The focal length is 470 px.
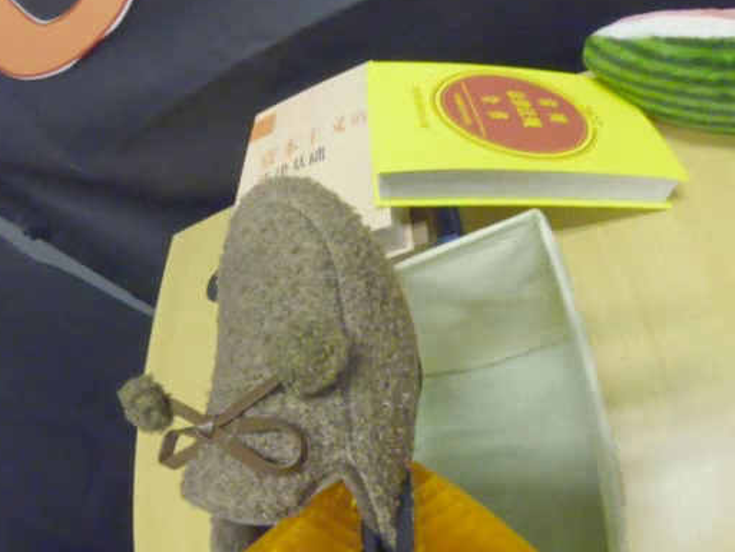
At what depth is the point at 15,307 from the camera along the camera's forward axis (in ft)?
2.214

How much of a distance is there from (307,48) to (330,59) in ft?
0.116

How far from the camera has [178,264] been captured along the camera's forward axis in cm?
68.6

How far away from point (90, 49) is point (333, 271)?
626mm

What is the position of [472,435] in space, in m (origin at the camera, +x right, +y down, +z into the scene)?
(0.077, 0.135, 0.325)

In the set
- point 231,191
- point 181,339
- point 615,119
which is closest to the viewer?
point 615,119

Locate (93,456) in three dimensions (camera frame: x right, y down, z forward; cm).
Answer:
(-56.0, 41.0, 76.9)

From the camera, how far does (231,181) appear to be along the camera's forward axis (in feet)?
2.349

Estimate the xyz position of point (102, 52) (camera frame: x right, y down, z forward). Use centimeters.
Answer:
(-36.6, -35.7, 50.3)

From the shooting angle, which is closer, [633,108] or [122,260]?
[633,108]

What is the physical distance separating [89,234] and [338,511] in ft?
2.857

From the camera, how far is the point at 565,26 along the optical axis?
504mm

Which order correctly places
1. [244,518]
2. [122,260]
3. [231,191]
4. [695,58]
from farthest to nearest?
[122,260]
[231,191]
[695,58]
[244,518]

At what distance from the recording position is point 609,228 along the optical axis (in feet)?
1.218

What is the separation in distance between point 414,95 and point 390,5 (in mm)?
238

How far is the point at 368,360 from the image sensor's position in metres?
0.133

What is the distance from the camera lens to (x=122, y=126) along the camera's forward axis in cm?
60.7

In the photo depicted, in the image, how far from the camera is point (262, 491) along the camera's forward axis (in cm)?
12.1

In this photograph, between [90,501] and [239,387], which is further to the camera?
[90,501]

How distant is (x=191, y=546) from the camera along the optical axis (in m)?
0.397

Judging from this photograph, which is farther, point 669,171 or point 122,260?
point 122,260

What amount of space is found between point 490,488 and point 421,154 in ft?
0.914

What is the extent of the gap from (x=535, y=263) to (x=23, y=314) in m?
0.848
